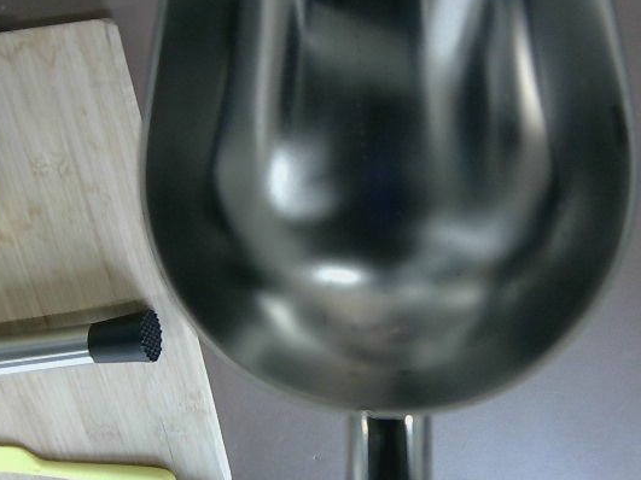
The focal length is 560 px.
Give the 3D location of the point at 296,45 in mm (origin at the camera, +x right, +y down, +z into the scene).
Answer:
(-7, -54, 155)

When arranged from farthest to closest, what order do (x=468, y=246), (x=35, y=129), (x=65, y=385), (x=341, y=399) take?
1. (x=65, y=385)
2. (x=35, y=129)
3. (x=468, y=246)
4. (x=341, y=399)

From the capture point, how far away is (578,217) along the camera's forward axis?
16.4 cm

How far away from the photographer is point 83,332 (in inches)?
13.26

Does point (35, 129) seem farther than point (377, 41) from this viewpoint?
Yes

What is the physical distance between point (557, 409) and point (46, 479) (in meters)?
0.371

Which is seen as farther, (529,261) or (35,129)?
(35,129)

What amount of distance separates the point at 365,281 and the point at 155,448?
0.307 m

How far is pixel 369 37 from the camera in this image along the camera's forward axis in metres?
0.154

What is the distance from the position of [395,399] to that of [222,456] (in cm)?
31.1

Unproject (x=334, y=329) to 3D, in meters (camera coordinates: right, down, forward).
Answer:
(0.004, 0.023, 0.146)

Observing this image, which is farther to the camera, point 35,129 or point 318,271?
point 35,129

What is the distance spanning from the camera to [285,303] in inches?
5.90

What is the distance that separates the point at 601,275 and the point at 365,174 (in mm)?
81

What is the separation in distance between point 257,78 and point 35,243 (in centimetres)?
23.7

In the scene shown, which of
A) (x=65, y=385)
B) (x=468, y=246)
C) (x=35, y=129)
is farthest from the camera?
(x=65, y=385)

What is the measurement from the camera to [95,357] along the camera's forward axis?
1.091ft

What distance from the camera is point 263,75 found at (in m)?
0.156

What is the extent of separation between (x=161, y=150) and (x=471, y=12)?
9.5cm

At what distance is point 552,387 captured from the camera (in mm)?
398

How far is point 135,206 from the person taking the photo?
327 millimetres

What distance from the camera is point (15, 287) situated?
344mm

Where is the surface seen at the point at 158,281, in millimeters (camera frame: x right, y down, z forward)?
(-99, 26, 345)
